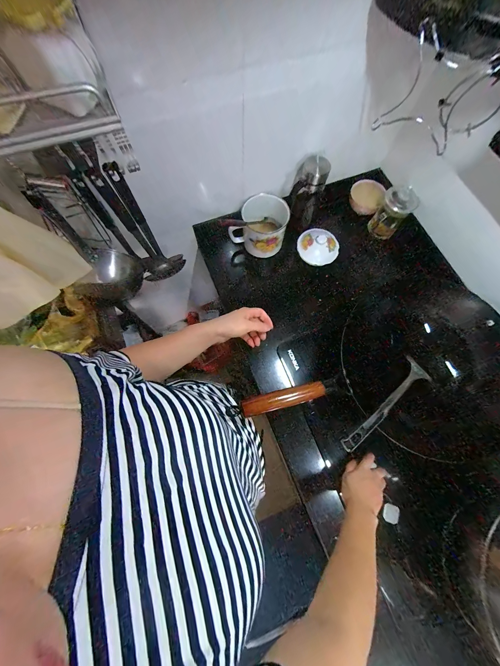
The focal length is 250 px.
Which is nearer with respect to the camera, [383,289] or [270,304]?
[383,289]

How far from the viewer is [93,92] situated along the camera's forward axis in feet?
0.900

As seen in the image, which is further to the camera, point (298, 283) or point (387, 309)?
point (298, 283)

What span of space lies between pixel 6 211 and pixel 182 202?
0.442 meters

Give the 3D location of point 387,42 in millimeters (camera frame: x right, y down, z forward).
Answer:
(248, -525, 446)

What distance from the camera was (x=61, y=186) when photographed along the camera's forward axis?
35.6 centimetres

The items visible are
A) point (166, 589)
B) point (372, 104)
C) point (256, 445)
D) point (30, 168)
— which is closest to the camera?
point (166, 589)

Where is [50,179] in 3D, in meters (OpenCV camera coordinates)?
(-0.274, -0.210, 0.338)

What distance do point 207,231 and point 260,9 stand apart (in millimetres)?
418

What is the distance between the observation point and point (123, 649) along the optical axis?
6.04 inches

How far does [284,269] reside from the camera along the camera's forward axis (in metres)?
0.802

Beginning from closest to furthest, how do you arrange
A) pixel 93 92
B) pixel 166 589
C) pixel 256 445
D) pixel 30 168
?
pixel 166 589 → pixel 93 92 → pixel 30 168 → pixel 256 445

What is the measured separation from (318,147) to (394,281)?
40.3 centimetres

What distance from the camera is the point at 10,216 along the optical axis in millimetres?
351

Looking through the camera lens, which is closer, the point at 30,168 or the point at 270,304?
the point at 30,168

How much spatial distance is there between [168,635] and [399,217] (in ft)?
2.761

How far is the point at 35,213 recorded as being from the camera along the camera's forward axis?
36.9 centimetres

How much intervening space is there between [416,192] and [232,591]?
0.839 m

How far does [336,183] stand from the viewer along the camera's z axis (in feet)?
2.357

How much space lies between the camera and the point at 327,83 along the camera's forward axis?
1.626ft

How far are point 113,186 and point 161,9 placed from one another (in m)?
0.211

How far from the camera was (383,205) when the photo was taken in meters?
0.703

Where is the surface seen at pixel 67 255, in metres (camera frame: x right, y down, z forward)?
(-0.321, -0.137, 0.435)
